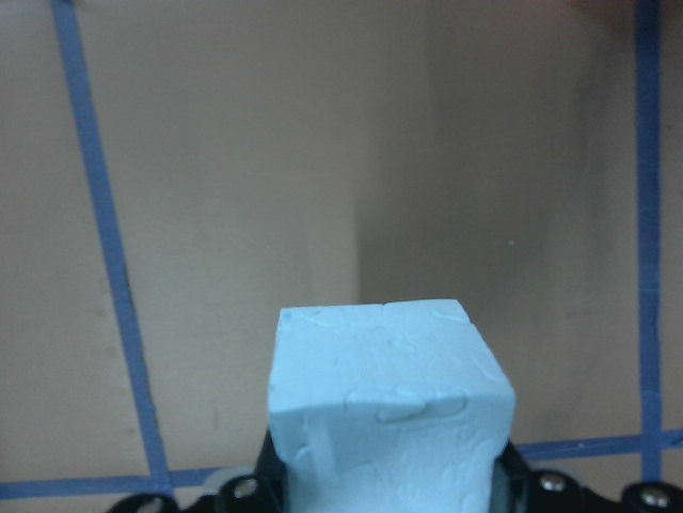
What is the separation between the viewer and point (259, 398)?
0.799 ft

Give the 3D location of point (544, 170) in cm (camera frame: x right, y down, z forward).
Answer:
(8.8, -3.8, 21.7)

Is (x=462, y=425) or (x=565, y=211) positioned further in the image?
(x=565, y=211)

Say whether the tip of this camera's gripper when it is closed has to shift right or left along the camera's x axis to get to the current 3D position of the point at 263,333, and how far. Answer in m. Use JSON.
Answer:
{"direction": "left", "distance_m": 0.050}

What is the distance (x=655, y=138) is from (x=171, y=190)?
0.214m

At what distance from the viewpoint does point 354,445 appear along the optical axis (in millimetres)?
122

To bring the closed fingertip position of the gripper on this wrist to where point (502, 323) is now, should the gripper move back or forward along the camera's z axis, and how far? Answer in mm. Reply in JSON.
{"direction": "forward", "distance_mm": 71}

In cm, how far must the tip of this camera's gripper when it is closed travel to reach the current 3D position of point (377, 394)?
4.7

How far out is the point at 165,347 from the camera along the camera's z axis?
24.0 cm

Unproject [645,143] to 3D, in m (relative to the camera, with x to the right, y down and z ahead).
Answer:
(0.130, -0.049, 0.213)

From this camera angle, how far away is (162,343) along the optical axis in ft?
0.787

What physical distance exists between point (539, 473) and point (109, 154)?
21.0 cm

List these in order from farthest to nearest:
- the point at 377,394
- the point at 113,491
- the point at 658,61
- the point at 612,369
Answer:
the point at 113,491, the point at 612,369, the point at 658,61, the point at 377,394

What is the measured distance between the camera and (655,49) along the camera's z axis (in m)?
0.206

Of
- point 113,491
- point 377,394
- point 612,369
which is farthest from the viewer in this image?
point 113,491

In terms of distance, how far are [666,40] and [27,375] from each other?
0.331 metres

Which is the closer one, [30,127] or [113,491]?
[30,127]

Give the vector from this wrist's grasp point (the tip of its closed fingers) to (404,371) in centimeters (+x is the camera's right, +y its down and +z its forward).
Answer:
(0.4, -2.8, -3.2)

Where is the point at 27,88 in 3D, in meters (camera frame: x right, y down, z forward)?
(-0.140, -0.075, 0.219)

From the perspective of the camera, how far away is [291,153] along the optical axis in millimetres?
220

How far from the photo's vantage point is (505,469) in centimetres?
11.5

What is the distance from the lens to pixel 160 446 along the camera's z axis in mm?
251

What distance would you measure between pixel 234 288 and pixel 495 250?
122 mm

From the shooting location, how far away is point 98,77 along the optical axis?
0.217m

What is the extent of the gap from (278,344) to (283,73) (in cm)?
12.6

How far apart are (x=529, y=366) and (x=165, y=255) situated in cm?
17.9
